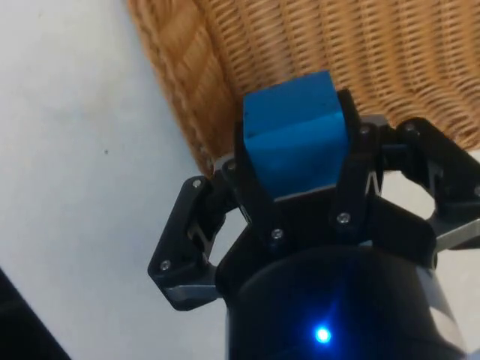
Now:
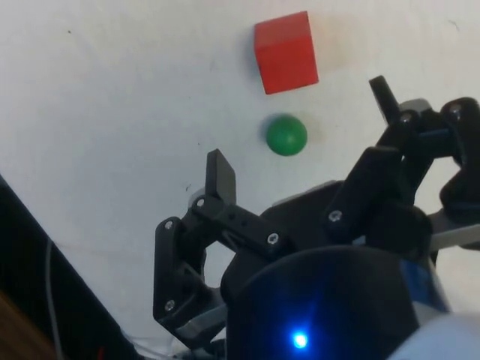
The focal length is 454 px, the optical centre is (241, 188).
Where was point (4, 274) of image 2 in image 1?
out of view
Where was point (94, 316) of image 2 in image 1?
out of view
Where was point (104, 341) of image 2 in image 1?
out of view
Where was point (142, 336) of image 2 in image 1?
out of view
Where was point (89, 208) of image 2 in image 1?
out of view
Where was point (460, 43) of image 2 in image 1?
out of view
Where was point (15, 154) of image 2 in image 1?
out of view
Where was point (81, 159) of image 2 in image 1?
out of view
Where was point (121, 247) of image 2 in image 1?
out of view
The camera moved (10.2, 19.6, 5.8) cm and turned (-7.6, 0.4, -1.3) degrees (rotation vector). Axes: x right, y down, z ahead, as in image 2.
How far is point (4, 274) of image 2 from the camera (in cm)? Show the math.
In image 1: out of view, so can't triangulate
Depth ~ 94.7 cm
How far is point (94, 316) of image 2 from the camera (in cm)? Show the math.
In image 1: out of view, so can't triangulate
Depth ~ 111.1 cm
